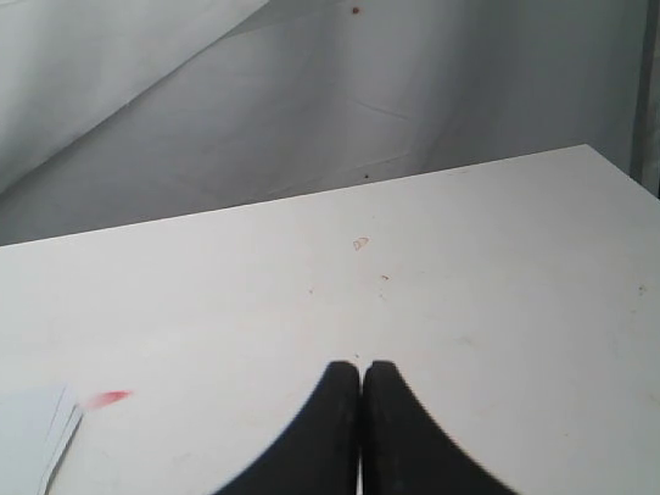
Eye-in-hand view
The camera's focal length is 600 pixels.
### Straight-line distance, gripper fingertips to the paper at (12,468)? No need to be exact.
~13 in

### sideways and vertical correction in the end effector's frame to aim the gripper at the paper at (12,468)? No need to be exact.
8 in left, 7 in down

